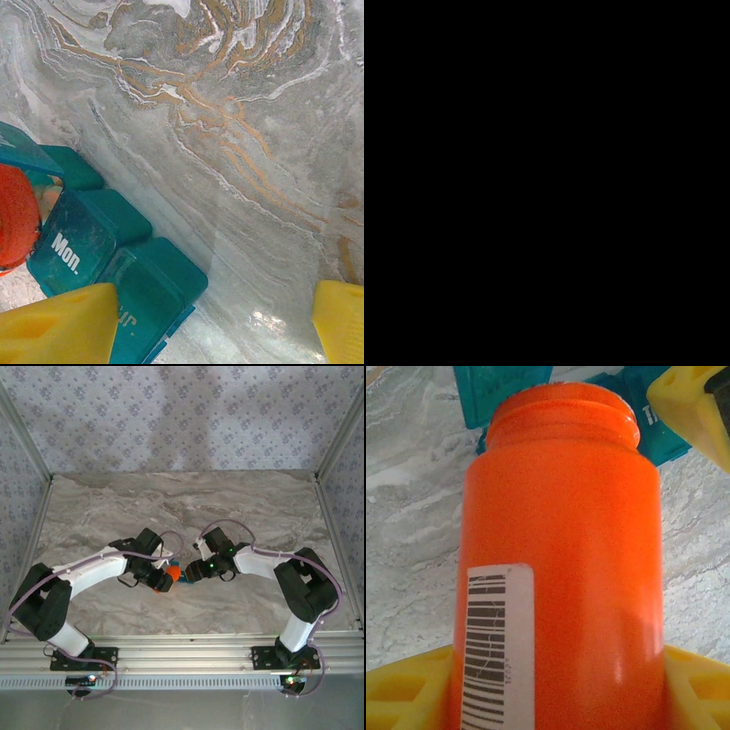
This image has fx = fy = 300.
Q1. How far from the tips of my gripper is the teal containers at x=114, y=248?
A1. Around 4 centimeters.

